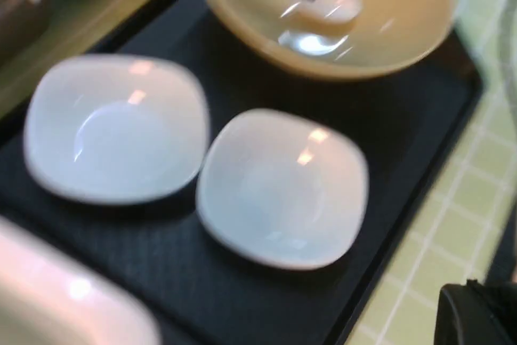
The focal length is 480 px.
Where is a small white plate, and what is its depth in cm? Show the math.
Position in the image: (283, 187)
Opposite edges: (203, 166), (362, 216)
Size in pixels = sqrt((362 - 203)^2 + (216 - 166)^2) = 167 px
Physical size ≈ 12.9 cm
Depth = focal length * physical size / size in pixels = 480 * 12.9 / 167 = 37.1 cm
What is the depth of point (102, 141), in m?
0.382
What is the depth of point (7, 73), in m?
0.402
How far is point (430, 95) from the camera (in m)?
0.478
